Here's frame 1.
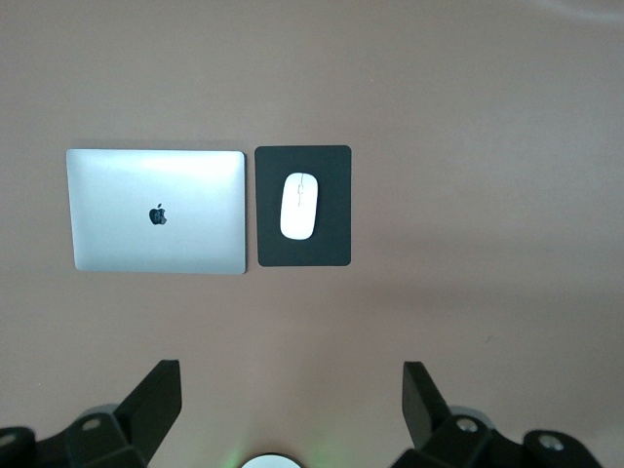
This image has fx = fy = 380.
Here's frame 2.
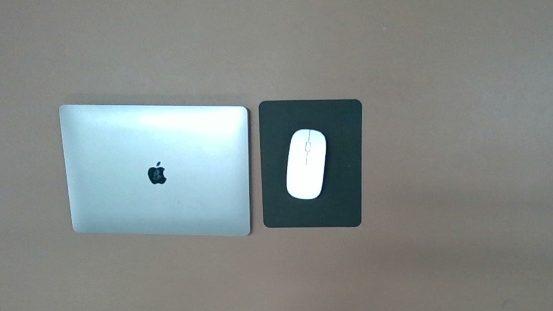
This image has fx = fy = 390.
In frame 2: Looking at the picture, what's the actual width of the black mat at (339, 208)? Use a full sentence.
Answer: The black mat at (339, 208) measures 16.3cm across.
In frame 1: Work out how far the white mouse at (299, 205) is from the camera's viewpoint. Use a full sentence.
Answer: From the lens, the white mouse at (299, 205) is about 63.9cm away.
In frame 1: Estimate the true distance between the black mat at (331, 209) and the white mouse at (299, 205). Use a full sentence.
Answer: The distance from the black mat at (331, 209) to the white mouse at (299, 205) is 5.8cm.
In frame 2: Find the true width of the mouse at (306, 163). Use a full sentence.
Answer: Width-wise, the mouse at (306, 163) comes in at 6.0cm.
